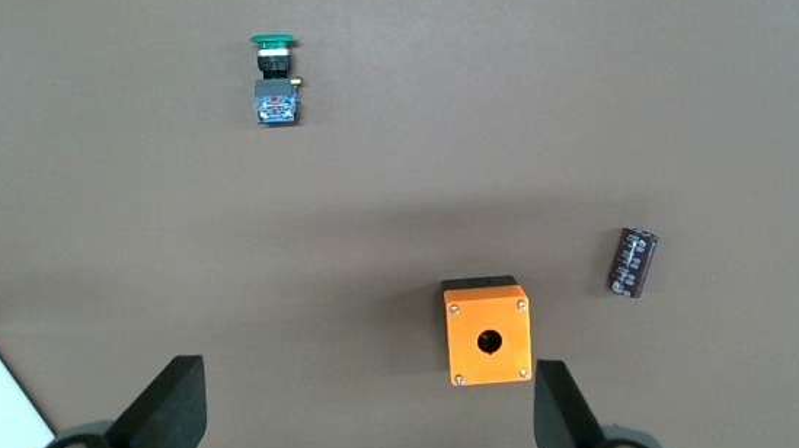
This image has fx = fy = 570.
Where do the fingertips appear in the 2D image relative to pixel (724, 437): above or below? In the 2D image, the fingertips are above pixel (724, 437).
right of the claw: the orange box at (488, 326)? yes
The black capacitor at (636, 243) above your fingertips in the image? Yes.
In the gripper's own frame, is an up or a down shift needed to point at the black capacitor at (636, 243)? Move down.
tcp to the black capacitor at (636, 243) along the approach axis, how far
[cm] 36.2 cm or so.
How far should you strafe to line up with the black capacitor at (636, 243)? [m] I'd say 0.226 m right.
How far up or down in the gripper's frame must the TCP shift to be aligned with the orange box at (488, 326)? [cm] Move 11.5 cm down.
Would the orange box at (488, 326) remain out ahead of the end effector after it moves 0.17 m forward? yes
